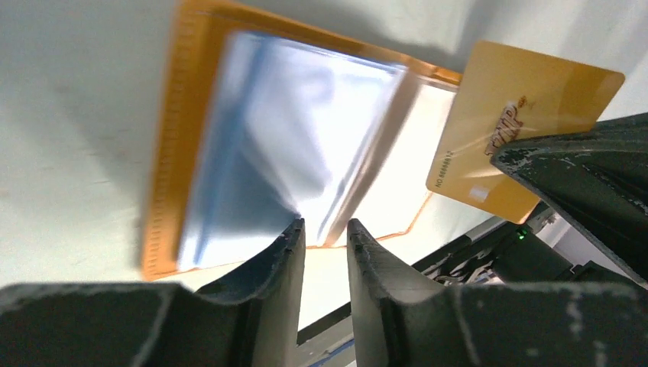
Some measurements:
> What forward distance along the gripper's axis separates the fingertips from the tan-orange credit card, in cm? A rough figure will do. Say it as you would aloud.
Four centimetres.
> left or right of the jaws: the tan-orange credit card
Right.
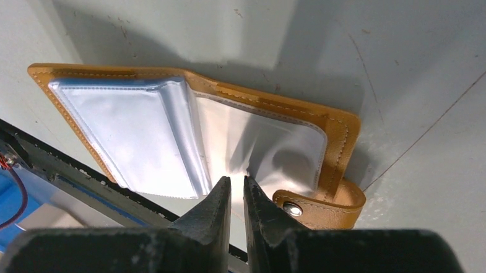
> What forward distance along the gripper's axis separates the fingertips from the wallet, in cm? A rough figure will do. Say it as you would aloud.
One centimetre.
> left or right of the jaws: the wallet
Left.
